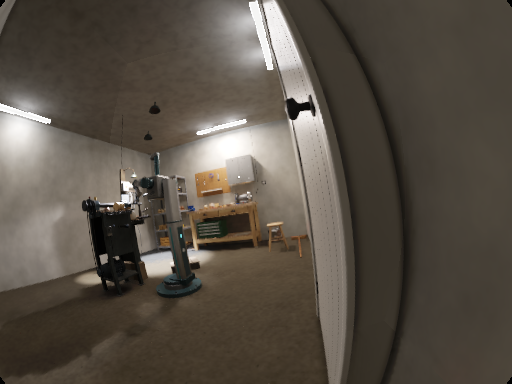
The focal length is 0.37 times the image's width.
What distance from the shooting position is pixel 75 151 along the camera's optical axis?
8.194ft

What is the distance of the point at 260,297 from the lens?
1499 millimetres

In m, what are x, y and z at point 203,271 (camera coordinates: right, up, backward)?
(-0.732, -1.109, -2.427)

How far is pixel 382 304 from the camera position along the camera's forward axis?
0.822 ft

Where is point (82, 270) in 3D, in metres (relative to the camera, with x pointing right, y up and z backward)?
(-3.247, -1.469, -2.281)

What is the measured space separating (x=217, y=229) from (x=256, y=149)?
2.010 meters

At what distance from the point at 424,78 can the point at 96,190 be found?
456.8cm

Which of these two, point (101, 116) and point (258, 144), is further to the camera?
point (258, 144)

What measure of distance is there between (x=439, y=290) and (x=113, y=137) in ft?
15.751

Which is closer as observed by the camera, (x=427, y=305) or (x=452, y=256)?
(x=452, y=256)

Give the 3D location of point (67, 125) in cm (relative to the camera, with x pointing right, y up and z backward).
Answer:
(-349.4, 123.3, -212.0)

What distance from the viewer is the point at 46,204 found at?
1.794m

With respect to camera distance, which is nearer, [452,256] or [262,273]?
[452,256]

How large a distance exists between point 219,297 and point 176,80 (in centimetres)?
276.6

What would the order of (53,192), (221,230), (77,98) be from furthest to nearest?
1. (221,230)
2. (53,192)
3. (77,98)

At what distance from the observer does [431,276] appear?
164 millimetres

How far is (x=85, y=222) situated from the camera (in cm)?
262.0

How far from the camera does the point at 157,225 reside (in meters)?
4.847

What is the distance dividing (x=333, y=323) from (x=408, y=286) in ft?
1.130

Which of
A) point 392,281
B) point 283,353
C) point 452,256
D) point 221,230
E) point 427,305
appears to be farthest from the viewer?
point 221,230

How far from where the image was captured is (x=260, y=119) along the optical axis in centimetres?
409.0

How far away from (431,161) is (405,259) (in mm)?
179

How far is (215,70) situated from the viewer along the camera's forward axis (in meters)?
2.206
